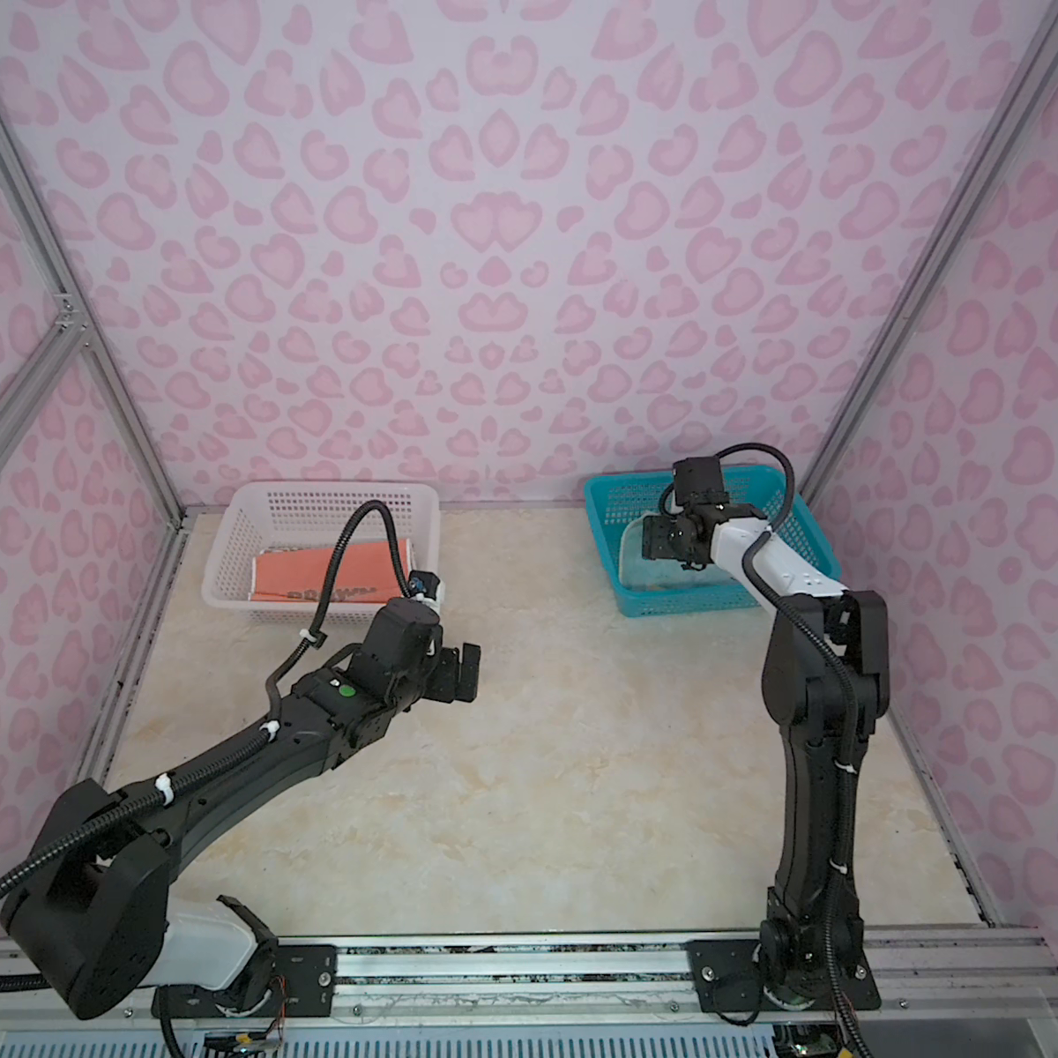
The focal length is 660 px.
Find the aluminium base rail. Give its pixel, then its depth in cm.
(933, 991), 74.3 cm
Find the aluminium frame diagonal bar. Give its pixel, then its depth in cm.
(64, 333), 90.4 cm
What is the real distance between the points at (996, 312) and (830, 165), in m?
0.279
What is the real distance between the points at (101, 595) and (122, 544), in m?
0.107
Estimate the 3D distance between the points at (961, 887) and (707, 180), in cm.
94.9
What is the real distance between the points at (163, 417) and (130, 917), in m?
0.890
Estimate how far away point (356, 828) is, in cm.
86.3
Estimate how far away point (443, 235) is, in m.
0.906
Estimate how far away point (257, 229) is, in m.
0.887
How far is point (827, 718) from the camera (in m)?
0.609
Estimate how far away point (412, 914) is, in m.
0.801
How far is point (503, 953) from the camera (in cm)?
77.8
